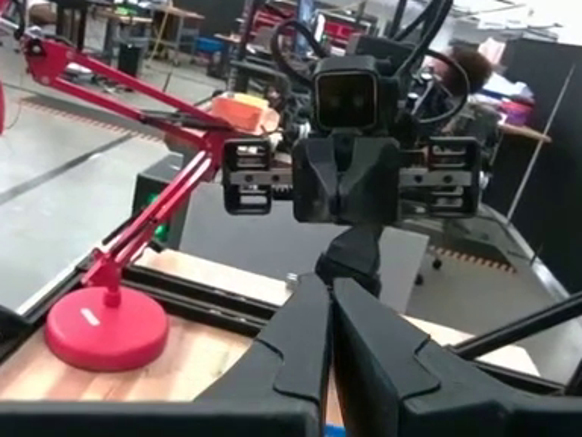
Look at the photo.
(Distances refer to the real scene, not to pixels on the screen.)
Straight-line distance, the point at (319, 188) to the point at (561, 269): 154.7 in.
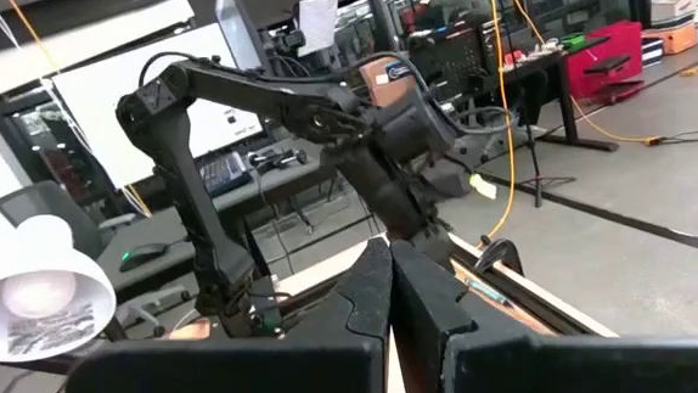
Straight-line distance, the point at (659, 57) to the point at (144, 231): 196.4 in.
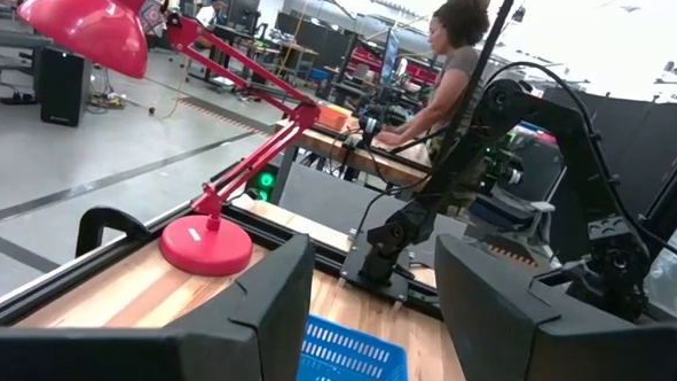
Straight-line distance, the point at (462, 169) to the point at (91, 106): 165.4 in.
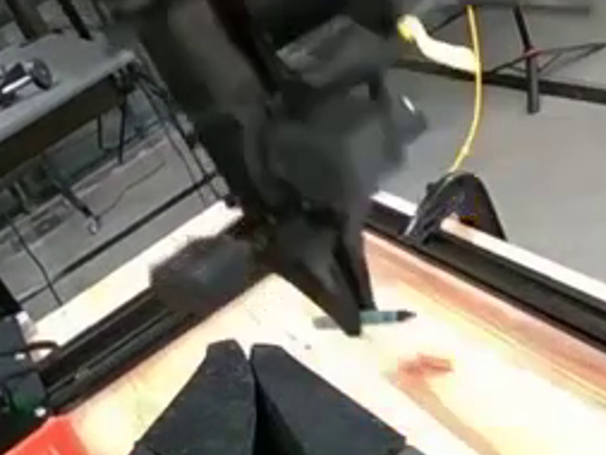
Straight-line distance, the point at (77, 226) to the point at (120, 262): 20.4 in.
